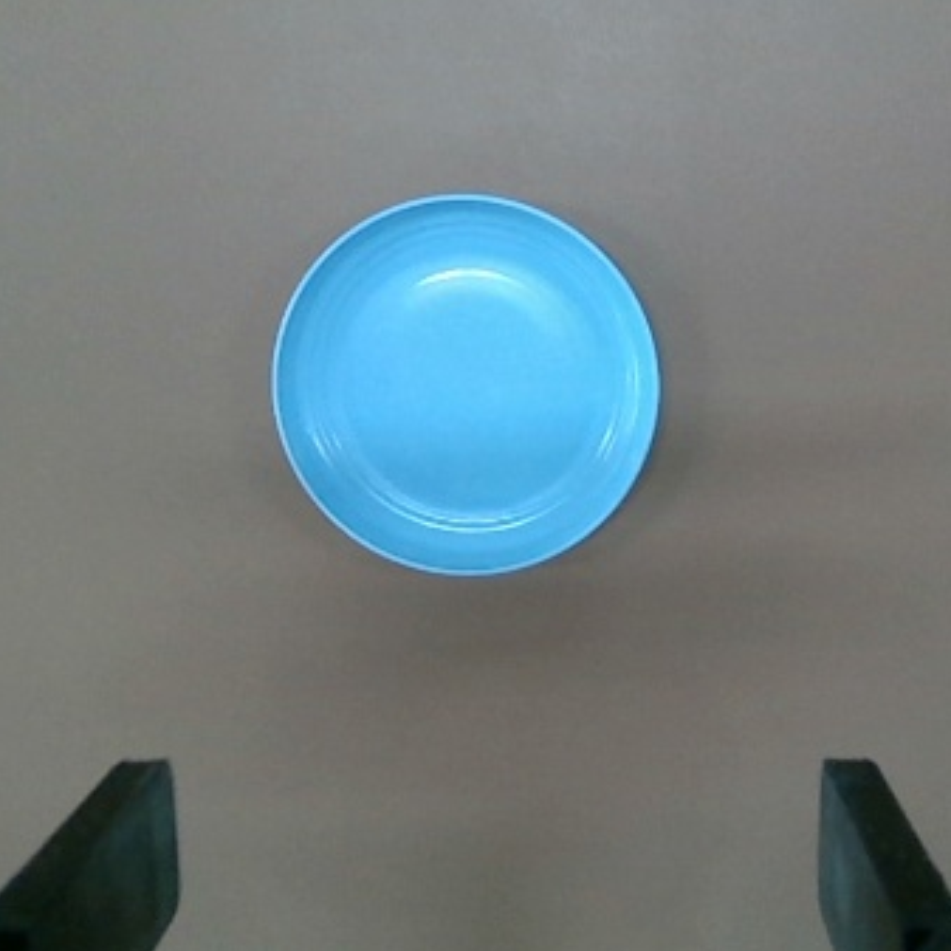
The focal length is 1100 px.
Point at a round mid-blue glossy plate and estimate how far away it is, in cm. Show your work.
Pixel: (464, 356)
Edge pixels: (275, 385), (658, 385)
Span in pixels = 658 - 275 = 383 px
Real span ≈ 19.7 cm
Distance = focal length · real span / span in pixels = 1100 · 19.7 / 383 = 56.6 cm
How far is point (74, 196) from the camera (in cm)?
57.2
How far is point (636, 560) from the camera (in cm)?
59.7
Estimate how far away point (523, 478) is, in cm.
58.4
